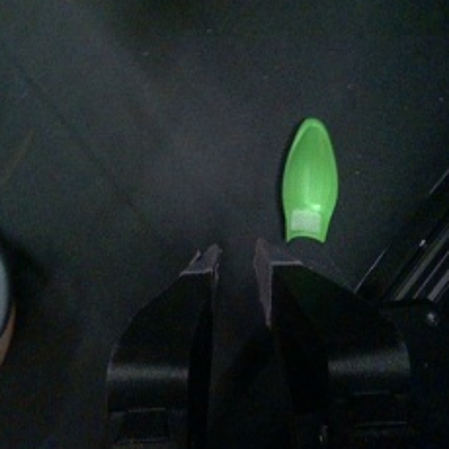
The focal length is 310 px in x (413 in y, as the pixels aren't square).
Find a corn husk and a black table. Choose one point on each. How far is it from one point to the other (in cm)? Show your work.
Corn husk: pixel (311, 178), depth ≈ 18.3 cm
Black table: pixel (110, 110), depth ≈ 17.9 cm
Gap across the image ≈ 12.2 cm
Depth gap = 18.3 − 17.9 = 0.4 cm
Total distance = √(gap across the image² + depth gap²) = √(12.2² + 0.4²) = 12.2 cm
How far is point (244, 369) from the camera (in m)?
0.202
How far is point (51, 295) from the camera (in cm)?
18.7
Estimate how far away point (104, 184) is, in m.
0.183
